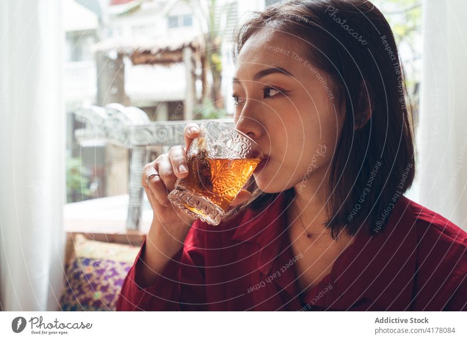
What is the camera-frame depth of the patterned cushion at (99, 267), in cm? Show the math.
Edges: (65, 250), (138, 250)
True size across the view ≈ 15.7 cm
Apparent size = 138 - 65 = 73 px
Focal length ≈ 370 px
Distance from the camera = focal length * true size / apparent size = 370 * 15.7 / 73 = 79.6 cm
